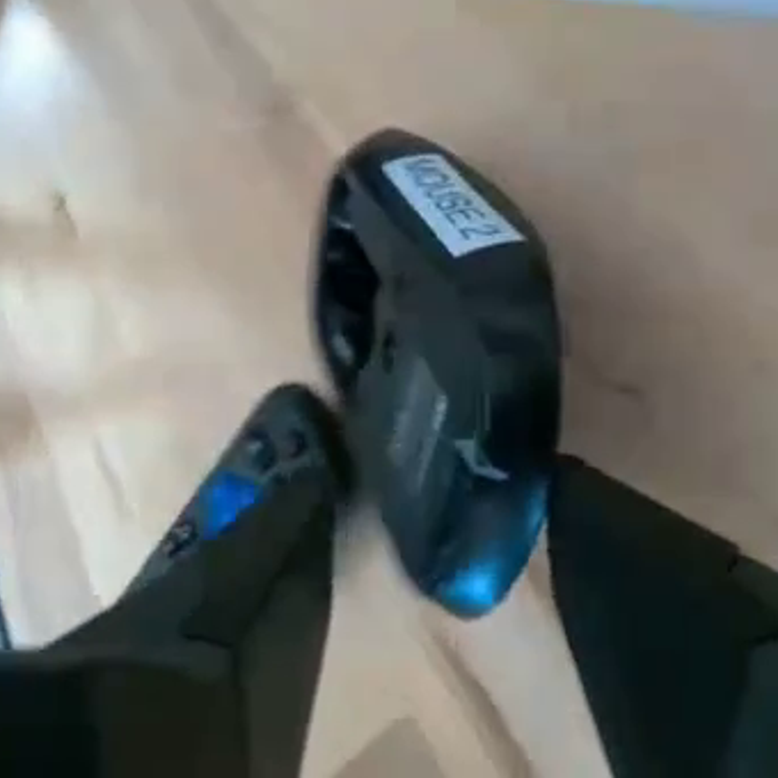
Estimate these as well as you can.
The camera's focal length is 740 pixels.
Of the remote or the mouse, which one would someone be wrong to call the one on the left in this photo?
the mouse
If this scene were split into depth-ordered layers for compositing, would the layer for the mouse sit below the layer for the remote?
no
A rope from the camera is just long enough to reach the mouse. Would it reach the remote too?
no
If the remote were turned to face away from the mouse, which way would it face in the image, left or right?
left
